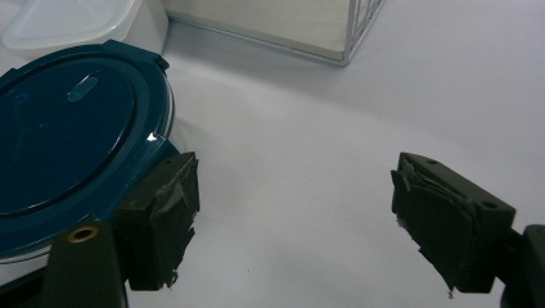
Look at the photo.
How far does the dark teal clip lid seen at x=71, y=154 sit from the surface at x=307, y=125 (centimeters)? 15.8 cm
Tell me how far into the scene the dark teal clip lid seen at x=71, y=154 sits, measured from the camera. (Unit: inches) 6.0 in
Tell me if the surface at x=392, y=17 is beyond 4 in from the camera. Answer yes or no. yes
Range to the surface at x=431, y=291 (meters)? 0.158 m
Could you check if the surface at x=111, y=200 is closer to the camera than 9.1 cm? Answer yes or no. no
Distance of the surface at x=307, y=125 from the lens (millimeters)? 225 mm
